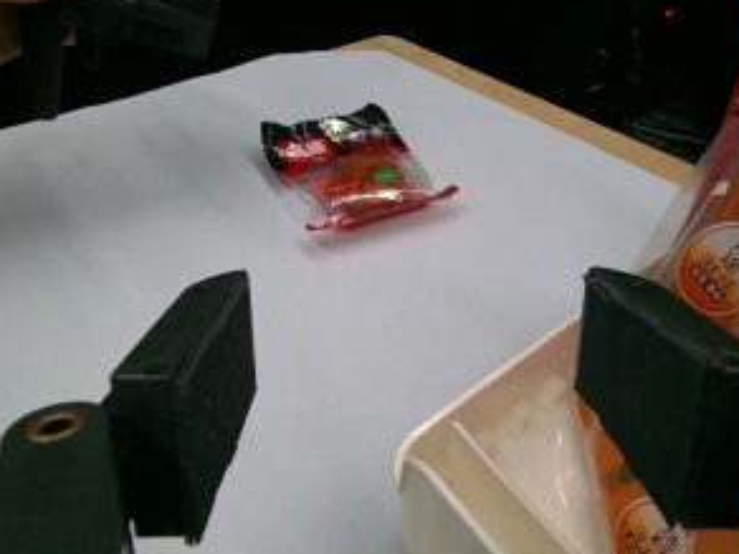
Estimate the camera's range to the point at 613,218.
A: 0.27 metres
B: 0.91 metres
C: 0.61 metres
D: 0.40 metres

D: 0.40 metres

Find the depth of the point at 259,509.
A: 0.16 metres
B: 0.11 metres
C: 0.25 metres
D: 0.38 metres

C: 0.25 metres

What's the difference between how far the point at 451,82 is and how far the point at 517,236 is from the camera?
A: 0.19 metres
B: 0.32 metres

A: 0.19 metres

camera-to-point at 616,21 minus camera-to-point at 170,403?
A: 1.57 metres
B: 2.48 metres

A: 1.57 metres

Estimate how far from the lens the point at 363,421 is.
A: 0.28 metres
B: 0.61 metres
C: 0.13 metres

A: 0.28 metres

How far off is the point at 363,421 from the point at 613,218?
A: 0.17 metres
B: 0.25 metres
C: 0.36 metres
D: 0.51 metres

B: 0.25 metres

